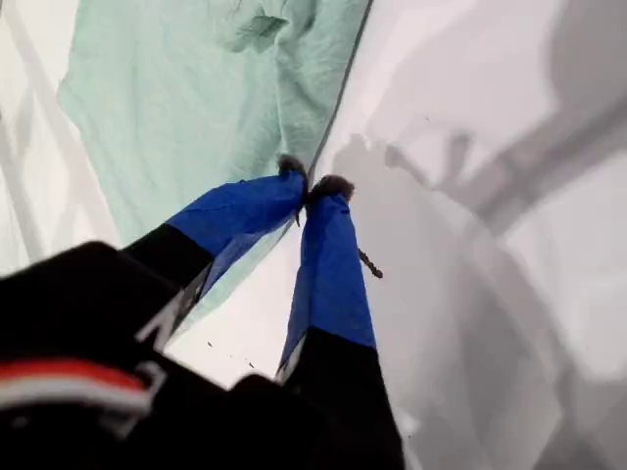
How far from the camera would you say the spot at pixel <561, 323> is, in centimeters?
About 15.7 centimeters.
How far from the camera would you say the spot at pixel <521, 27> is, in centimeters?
About 15.5 centimeters.
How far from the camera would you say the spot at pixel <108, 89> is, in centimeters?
About 40.5 centimeters.
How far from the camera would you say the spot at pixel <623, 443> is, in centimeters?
About 14.7 centimeters.
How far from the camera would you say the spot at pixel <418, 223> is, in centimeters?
About 19.0 centimeters.
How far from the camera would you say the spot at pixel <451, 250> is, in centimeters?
About 18.1 centimeters.
